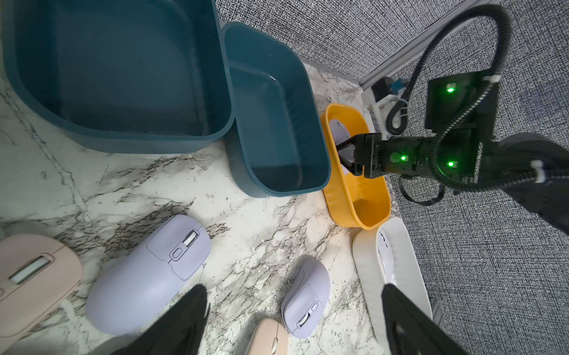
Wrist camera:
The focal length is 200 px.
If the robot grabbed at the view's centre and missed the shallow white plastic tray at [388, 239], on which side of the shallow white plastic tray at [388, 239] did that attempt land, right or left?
Left
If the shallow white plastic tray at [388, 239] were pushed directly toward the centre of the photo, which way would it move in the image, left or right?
Left
